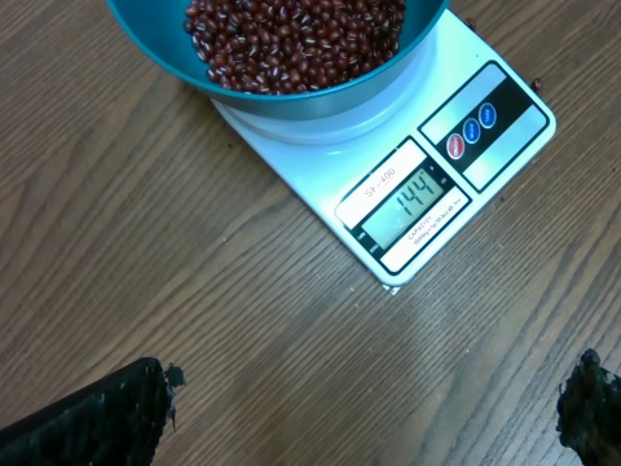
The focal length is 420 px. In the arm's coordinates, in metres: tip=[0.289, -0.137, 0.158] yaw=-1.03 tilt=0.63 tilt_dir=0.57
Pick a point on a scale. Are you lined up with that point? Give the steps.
Scale: pixel (396, 167)
Going straight down, the gripper lands at: (375, 336)
Error right in the picture ≈ 0.012 m
Error up in the picture ≈ 0.101 m
Picture right, in the arm's axes = (cos(yaw), sin(yaw)) = (cos(-1.03), sin(-1.03)) = (0.515, -0.857)
Picture up, in the arm's axes = (-sin(yaw), cos(yaw)) = (0.857, 0.515)
Move = error right × picture right + error up × picture up = 0.012 × (0.515, -0.857) + 0.101 × (0.857, 0.515) = (0.093, 0.042) m
Target = tip + move = (0.289, -0.137) + (0.093, 0.042) = (0.382, -0.095) m
Distance to move = √(0.093² + 0.042²) = 0.102 m
Lined up (within 0.02 m)? 0.102 ≥ 0.02, so no
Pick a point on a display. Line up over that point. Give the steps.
Display: pixel (412, 199)
Going straight down, the gripper lands at: (375, 336)
Error right in the picture ≈ 0.021 m
Error up in the picture ≈ 0.082 m
Picture right, in the arm's axes = (cos(yaw), sin(yaw)) = (cos(-1.03), sin(-1.03)) = (0.515, -0.857)
Picture up, in the arm's axes = (-sin(yaw), cos(yaw)) = (0.857, 0.515)
Move = error right × picture right + error up × picture up = 0.021 × (0.515, -0.857) + 0.082 × (0.857, 0.515) = (0.081, 0.024) m
Target = tip + move = (0.289, -0.137) + (0.081, 0.024) = (0.370, -0.113) m
Distance to move = √(0.081² + 0.024²) = 0.084 m
Lined up before moving (within 0.02 m)? 0.084 ≥ 0.02, so no
